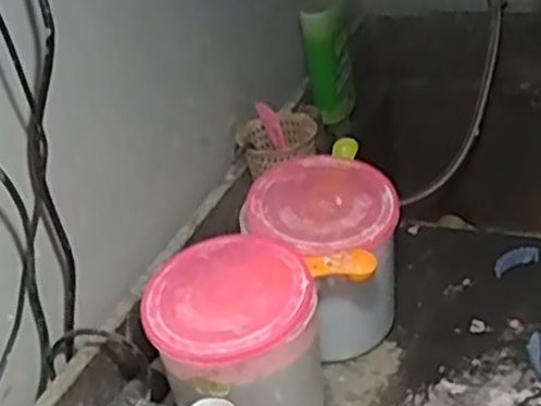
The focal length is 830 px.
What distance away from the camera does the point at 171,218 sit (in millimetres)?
1001

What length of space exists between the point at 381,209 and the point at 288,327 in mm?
183

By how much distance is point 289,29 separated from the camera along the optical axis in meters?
1.157

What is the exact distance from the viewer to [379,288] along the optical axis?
84.3 centimetres

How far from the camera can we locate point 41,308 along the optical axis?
2.557 ft

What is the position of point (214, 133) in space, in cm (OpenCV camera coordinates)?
(-7.0, -8.7, 106.6)

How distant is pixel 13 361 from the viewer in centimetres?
75.9

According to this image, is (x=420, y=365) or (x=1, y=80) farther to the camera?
(x=420, y=365)

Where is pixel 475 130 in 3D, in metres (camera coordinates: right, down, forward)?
(0.329, -0.117, 1.316)

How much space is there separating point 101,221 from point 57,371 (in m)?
0.157

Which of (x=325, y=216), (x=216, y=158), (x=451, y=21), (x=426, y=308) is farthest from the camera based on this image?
(x=451, y=21)

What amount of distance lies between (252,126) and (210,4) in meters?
0.153

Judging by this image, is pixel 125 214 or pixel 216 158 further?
pixel 216 158

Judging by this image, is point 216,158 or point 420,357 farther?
point 216,158

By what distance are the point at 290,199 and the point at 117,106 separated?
207 mm

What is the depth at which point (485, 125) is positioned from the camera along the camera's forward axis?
1323mm

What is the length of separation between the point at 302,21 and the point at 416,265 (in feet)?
1.285

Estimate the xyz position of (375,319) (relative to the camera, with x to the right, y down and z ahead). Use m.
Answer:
(0.112, 0.124, 0.871)

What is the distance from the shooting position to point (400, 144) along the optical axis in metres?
1.404

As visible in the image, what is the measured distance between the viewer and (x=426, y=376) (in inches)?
33.64

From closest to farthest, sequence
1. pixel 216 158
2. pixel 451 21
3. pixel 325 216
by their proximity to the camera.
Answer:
pixel 325 216 < pixel 216 158 < pixel 451 21

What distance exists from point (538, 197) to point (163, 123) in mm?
710

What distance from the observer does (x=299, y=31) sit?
1.169 meters
